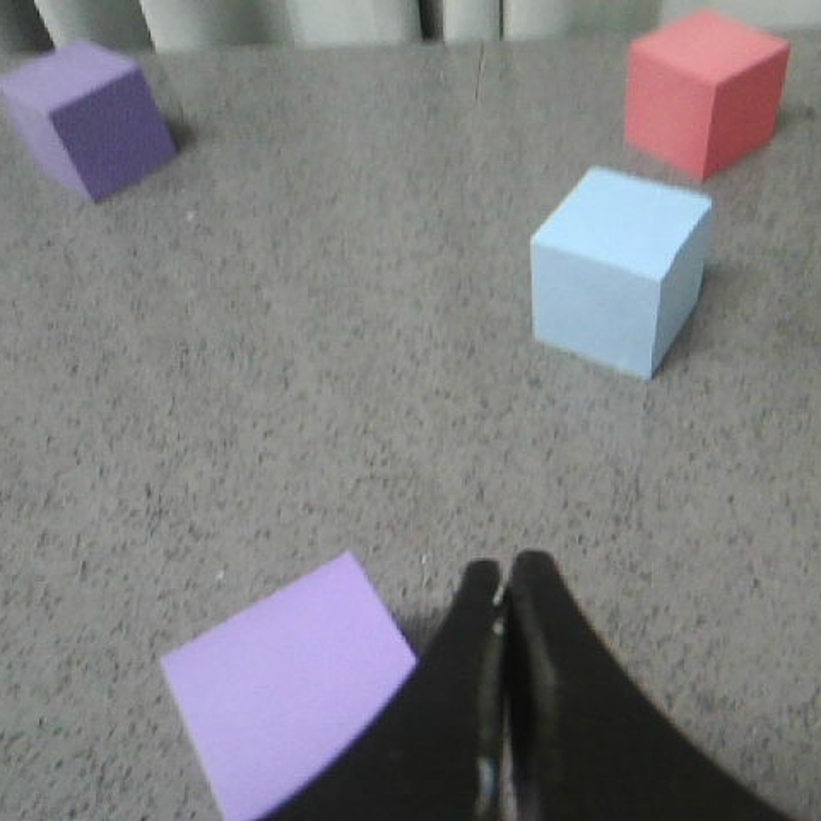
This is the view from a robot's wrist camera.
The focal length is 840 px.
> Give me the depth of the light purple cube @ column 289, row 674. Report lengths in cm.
23.7 cm
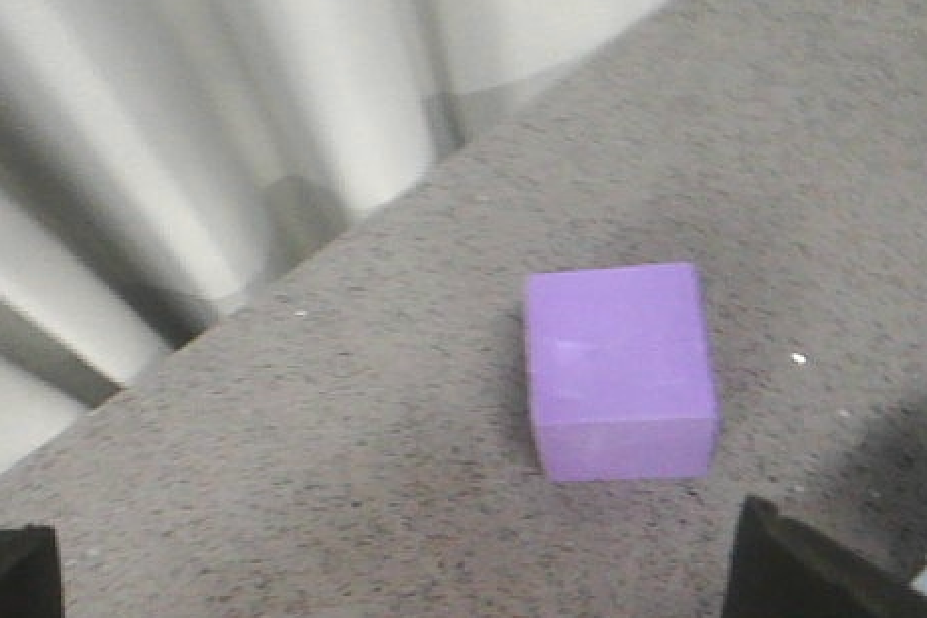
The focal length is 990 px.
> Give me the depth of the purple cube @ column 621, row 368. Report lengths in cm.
33.4 cm
